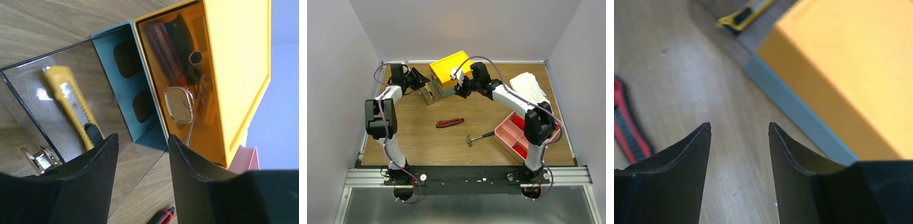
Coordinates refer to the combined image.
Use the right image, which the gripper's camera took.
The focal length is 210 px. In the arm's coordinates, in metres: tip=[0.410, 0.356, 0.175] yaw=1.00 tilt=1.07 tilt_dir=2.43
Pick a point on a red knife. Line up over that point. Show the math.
Red knife: pixel (619, 118)
Going straight down, the gripper lands at: (716, 132)
Offset right in the image ≈ -0.124 m
Offset up in the image ≈ 0.018 m
Image right, in the arm's axes = (cos(yaw), sin(yaw)) = (cos(1.00), sin(1.00)) = (0.540, 0.841)
Image up, in the arm's axes = (-sin(yaw), cos(yaw)) = (-0.841, 0.540)
Move = offset right * image right + offset up * image up = -0.124 * (0.540, 0.841) + 0.018 * (-0.841, 0.540) = (-0.082, -0.095) m
New position = tip + move = (0.410, 0.356) + (-0.082, -0.095) = (0.328, 0.261) m
Distance to move = sqrt((-0.082)^2 + (-0.095)^2) = 0.125 m
Lined up before the move (within 0.02 m)? 0.125 >= 0.02, so no
